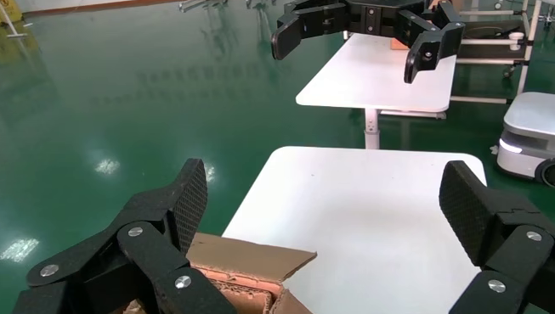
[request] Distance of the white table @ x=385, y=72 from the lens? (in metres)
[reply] 1.58
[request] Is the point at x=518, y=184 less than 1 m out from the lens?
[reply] nope
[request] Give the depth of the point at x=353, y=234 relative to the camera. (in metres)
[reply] 0.83
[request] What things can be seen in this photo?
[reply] Black grippers, white tables, an open cardboard box, a white wheeled machine, a metal rack, the floor
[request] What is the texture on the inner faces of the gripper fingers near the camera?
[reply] The inner faces have a fine, bumpy, grid-like texture.
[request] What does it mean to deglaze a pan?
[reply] Adding liquid to loosen browned bits
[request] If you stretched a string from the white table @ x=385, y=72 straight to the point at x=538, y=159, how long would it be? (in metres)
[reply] 0.82
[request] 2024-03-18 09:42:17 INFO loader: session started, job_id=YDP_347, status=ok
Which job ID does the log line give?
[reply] The job ID is YDP_347.
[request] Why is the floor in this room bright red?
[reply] The floor isn't red; it is dark green.
